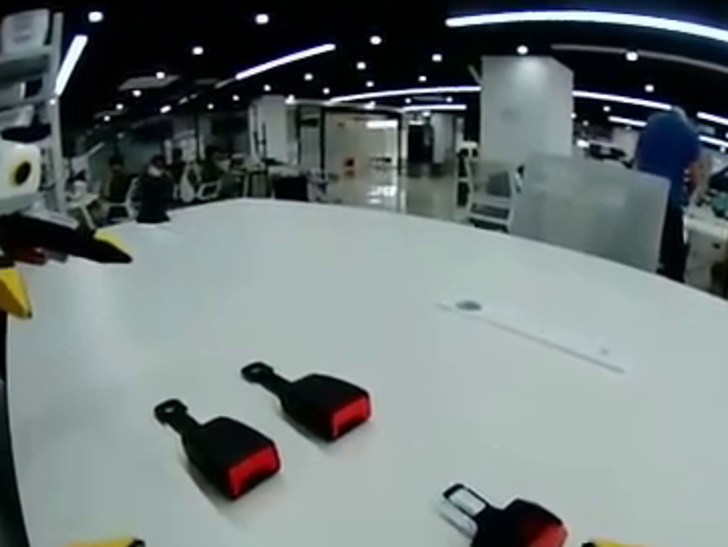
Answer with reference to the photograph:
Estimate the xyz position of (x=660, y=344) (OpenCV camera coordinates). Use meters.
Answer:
(0.442, 0.081, 0.515)

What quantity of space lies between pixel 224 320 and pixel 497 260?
58.9cm

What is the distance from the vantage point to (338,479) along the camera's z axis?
28.3cm

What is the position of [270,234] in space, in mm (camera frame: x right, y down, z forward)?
(-252, -112, 1140)

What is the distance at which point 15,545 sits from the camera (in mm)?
194

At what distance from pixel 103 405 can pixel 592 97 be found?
7131 millimetres

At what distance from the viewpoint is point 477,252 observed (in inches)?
37.34

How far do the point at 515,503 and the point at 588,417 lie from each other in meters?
0.174

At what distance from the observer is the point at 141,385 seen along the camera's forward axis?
403 millimetres

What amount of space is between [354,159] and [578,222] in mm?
5709

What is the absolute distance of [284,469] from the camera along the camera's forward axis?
29.3 centimetres

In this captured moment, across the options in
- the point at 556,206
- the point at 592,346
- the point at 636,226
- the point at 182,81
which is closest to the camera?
the point at 592,346

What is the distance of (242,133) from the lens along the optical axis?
660.2 cm

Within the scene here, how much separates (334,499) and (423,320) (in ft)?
1.093

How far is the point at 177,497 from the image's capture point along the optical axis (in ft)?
0.836

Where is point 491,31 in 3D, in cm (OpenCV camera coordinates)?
(166.2, -327.7, 478.5)

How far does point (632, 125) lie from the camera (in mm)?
5597

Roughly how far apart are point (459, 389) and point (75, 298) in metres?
0.722

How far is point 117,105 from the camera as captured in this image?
5.843 m

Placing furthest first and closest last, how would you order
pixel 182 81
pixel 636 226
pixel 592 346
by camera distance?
pixel 182 81, pixel 636 226, pixel 592 346

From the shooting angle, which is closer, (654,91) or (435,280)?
(435,280)

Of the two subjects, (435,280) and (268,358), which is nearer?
(268,358)

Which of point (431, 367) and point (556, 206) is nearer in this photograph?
point (431, 367)
